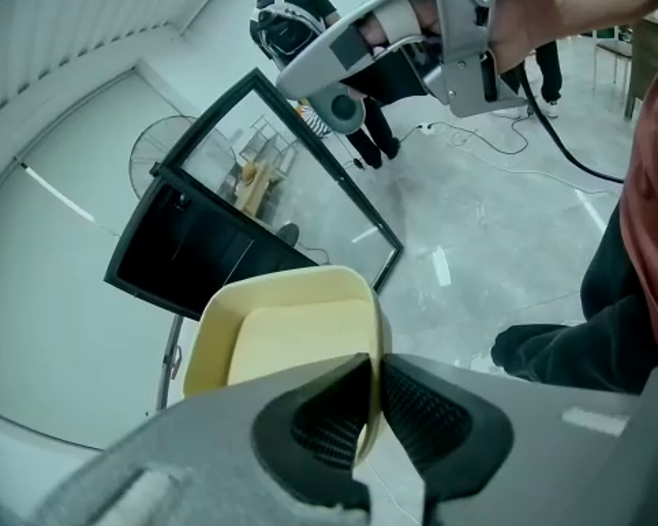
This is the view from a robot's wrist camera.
**Question:** is the point at (x=425, y=212) nearer to camera compared to the point at (x=410, y=298)
**Answer:** No

**Question:** At which pixel can you see any container, and how far away, in centimetres?
**Answer:** (x=288, y=332), 17.7 cm

**Question:** Estimate the real-world distance between the point at (x=548, y=279) and the point at (x=452, y=223). Report lengths in centimetres.
**Answer:** 55.7

